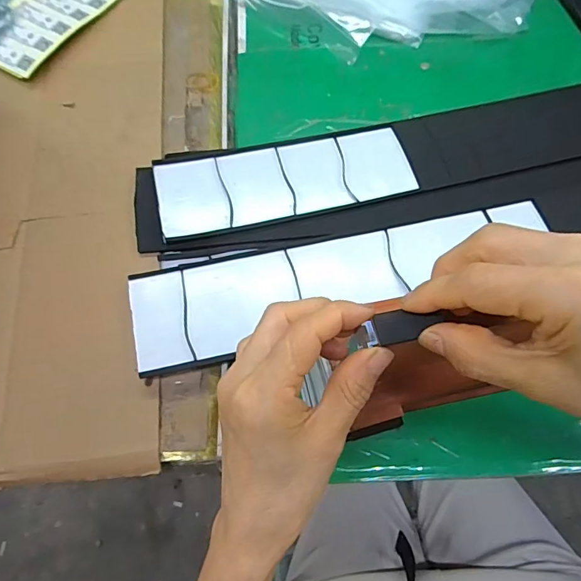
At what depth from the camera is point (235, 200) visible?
46.5 cm

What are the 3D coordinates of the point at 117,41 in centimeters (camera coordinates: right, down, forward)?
(-20.8, -29.7, 56.9)

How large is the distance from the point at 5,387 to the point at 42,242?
0.148 m

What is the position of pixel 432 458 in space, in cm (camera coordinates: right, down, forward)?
(11.9, 14.2, 37.9)

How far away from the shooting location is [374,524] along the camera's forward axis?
0.489 m

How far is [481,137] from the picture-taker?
19.56 inches

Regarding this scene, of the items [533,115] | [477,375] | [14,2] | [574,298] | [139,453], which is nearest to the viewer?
[574,298]

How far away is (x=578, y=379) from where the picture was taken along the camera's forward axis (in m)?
0.166

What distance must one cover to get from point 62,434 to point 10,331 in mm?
112

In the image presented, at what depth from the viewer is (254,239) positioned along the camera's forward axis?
455mm

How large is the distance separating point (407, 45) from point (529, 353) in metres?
0.495

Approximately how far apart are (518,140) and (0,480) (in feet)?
1.929

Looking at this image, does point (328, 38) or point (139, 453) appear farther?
point (328, 38)

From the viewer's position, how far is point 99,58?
561 mm

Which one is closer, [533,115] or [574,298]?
[574,298]

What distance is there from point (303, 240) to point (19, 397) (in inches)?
11.67

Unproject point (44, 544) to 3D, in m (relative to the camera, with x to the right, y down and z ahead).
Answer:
(-0.533, 0.551, 0.957)

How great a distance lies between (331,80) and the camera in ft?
1.805

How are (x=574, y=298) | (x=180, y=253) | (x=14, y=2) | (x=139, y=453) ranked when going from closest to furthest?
(x=574, y=298) < (x=139, y=453) < (x=180, y=253) < (x=14, y=2)

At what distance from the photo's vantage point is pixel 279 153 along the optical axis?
492 mm

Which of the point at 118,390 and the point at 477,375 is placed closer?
the point at 477,375

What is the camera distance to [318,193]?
1.535 ft

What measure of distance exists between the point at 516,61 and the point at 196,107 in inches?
14.65
